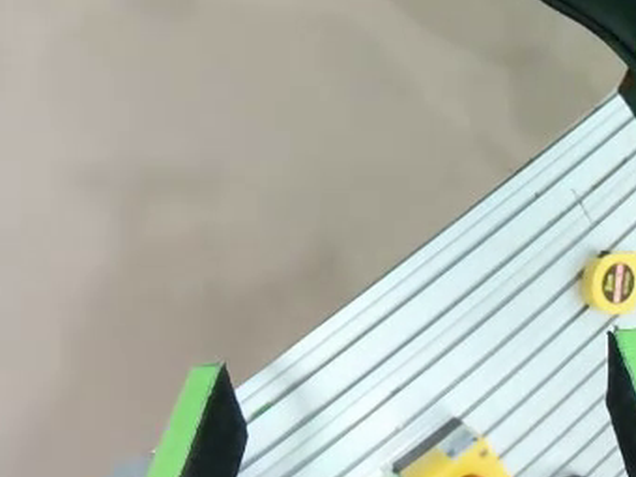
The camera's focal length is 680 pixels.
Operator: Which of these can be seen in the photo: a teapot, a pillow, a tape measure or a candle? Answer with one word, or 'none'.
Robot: Tape
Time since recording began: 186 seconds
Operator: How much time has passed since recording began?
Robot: 186 seconds
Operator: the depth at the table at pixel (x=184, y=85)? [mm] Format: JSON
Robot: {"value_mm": 388}
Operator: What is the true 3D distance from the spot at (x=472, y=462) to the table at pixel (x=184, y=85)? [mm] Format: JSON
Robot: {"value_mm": 376}
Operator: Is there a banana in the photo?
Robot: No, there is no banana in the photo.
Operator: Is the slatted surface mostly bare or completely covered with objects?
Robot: The slatted surface is mostly bare.
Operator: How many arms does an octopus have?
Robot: Eight arms
